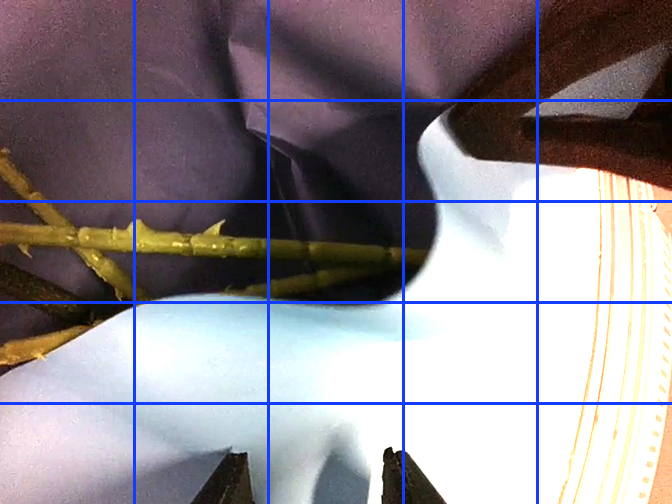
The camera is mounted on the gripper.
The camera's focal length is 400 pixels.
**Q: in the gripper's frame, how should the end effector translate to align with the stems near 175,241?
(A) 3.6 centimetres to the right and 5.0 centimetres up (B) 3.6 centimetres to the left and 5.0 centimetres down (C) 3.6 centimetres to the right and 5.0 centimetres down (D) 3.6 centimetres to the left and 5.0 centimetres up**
D

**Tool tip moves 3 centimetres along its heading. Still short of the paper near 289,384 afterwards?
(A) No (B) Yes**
A

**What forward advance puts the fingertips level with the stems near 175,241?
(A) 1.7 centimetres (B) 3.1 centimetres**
B

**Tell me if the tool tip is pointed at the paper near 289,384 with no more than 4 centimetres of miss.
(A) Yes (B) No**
A

